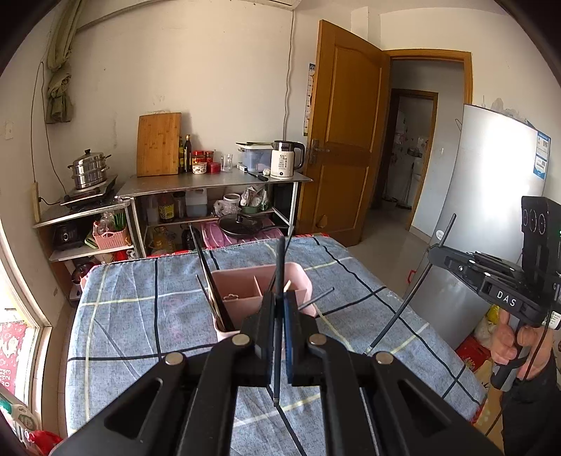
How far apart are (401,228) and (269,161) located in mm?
2268

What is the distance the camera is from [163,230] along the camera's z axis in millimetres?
1435

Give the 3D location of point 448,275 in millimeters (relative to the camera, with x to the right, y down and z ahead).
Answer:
(844, 170, 809)

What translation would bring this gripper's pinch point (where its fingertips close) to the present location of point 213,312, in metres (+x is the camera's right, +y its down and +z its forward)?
(-0.085, 0.060, 0.139)

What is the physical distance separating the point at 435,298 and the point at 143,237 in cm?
169.8

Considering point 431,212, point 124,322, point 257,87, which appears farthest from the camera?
point 431,212

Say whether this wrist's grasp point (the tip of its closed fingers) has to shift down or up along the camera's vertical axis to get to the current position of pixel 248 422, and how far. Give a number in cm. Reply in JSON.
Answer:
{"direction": "down", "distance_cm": 22.7}

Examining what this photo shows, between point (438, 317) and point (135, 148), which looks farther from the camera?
point (135, 148)

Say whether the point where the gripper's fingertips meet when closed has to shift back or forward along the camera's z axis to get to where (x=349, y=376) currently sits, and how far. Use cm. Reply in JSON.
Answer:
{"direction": "back", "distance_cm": 7.1}

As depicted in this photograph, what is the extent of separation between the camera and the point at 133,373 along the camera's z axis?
254mm

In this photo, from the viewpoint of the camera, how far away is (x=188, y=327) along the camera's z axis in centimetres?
36.6

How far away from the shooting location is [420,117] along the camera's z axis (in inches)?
94.05

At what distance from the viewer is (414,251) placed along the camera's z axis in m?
2.19

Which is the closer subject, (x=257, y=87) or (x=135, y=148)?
(x=135, y=148)

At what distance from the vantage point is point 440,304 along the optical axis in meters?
0.85

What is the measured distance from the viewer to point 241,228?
1.38 metres

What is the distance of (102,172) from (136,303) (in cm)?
105.4

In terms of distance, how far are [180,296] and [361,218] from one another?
74.35 inches

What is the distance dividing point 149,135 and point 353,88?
150.8 centimetres

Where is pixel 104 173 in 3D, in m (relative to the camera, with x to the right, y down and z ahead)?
(-1.054, -0.416, 0.953)

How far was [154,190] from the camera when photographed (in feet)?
3.33

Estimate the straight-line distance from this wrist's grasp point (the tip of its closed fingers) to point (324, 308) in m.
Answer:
0.35

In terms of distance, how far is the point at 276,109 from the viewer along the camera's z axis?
1.48 meters

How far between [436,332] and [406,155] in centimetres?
384.4

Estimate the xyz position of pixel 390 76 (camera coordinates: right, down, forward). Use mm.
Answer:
(1013, -1477, 1302)

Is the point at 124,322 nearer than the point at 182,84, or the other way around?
the point at 124,322

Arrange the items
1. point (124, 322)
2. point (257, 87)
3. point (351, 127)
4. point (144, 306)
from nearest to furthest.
point (124, 322), point (144, 306), point (257, 87), point (351, 127)
